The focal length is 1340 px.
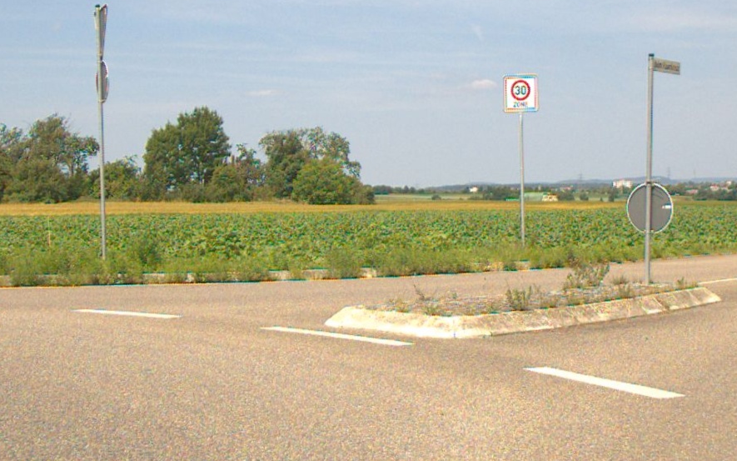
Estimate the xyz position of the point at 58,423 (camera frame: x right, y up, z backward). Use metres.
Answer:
(-1.73, -1.02, -7.61)

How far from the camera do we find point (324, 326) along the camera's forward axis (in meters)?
13.4

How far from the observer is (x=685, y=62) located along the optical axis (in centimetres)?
1718

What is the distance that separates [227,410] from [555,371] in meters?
2.96

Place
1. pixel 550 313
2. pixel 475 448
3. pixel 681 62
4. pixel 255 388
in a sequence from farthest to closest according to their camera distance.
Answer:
pixel 681 62, pixel 550 313, pixel 255 388, pixel 475 448

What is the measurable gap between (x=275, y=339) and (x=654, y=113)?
22.0 feet

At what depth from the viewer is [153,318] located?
46.2ft

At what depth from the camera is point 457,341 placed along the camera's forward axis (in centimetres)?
1201

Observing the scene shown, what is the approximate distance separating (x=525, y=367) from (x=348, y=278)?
1030 cm

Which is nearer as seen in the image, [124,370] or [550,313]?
[124,370]

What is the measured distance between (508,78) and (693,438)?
60.6 ft

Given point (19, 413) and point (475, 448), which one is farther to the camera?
point (19, 413)

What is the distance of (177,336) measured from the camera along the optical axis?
12.2m

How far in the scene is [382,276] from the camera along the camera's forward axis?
21117 mm

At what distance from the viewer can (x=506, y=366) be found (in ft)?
34.0

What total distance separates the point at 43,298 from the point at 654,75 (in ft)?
26.4

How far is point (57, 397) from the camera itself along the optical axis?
868 centimetres

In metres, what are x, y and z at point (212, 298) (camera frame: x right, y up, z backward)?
(-1.94, -0.80, -16.78)

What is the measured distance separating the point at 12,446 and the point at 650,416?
3.76 meters

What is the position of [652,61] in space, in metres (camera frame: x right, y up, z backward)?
(3.50, 1.98, -16.47)

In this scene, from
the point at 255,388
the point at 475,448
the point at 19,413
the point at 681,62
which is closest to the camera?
the point at 475,448

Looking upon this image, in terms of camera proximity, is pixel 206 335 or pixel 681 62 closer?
pixel 206 335

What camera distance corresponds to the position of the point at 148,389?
911 centimetres
